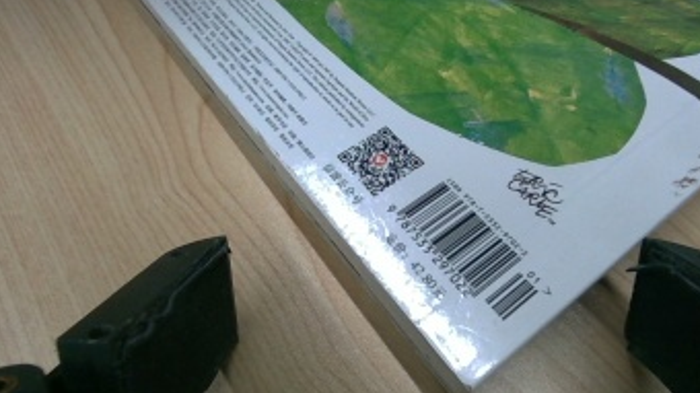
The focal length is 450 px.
Suppose the QR code and the book swapped spots. In the image, which side of the QR code would the book then be on: left or right?
[A] left
[B] right
Answer:
A
If the book tows the QR code behind it, which way is the pair heading in the image, right or left?
[A] left
[B] right
Answer:
B
If you spun the picture half a turn, which of the barcode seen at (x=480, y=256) or the QR code would sit higher in the frame?
[A] the QR code
[B] the barcode
Answer:
B
